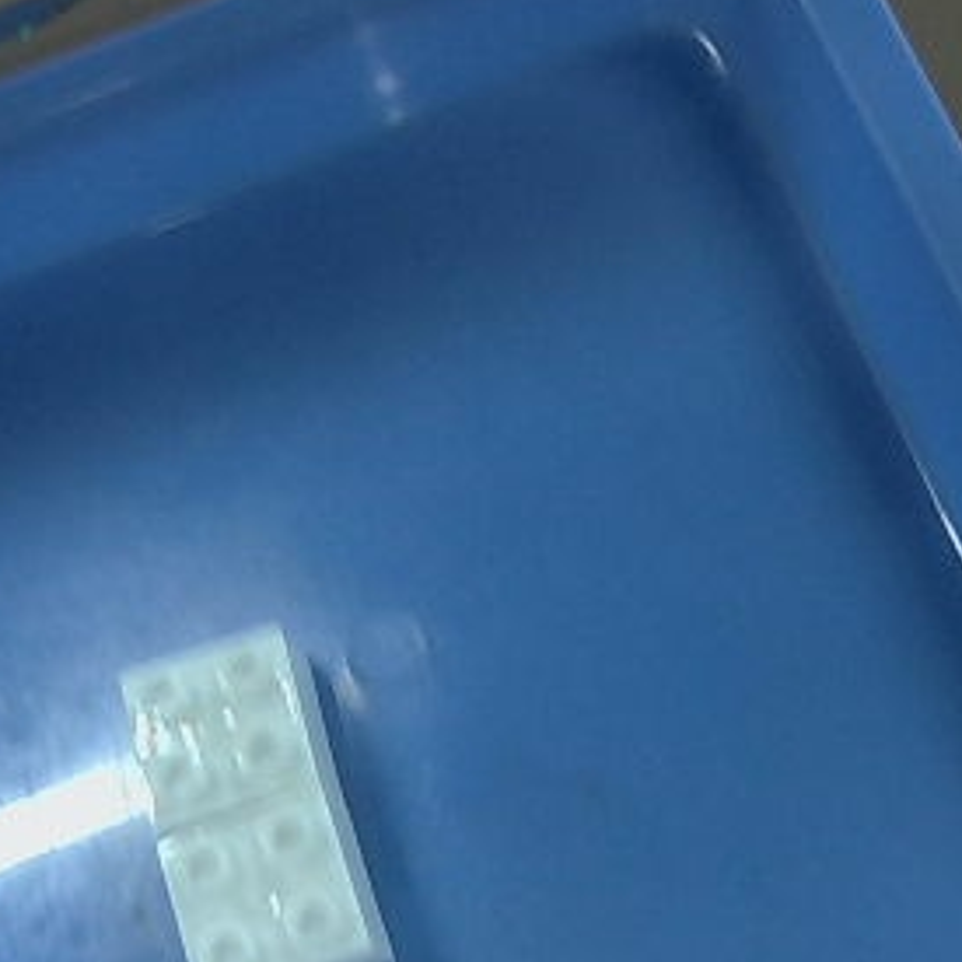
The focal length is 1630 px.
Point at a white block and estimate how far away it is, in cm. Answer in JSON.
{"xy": [260, 862], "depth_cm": 28.8}
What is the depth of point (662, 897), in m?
0.296
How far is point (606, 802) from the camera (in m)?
0.302
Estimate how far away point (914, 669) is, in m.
0.301
